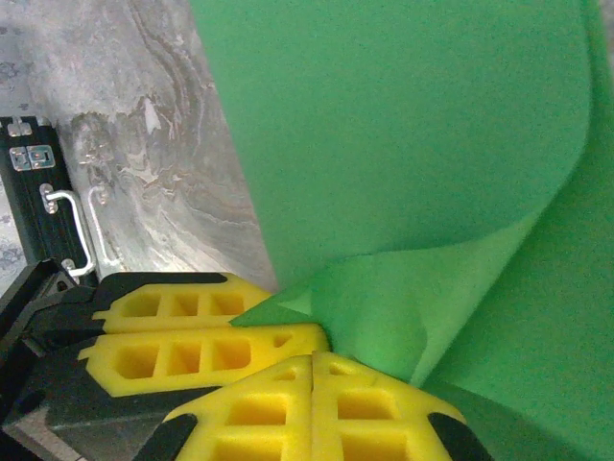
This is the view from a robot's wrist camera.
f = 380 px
How far is point (269, 323) from where the picture was taken?
Answer:
Roughly 0.106 meters.
Find the real distance, not the image one, between point (389, 262) and point (524, 177).
Answer:
About 0.033 meters apart.
In terms of depth, which comes first from the camera: point (200, 324) or point (524, 177)?
Answer:
It's point (524, 177).
I'd like the distance from the camera to point (60, 55).
Answer:
It's 0.336 meters away.
between point (423, 412) and point (389, 262) which is further from camera
Answer:
Point (389, 262) is farther.
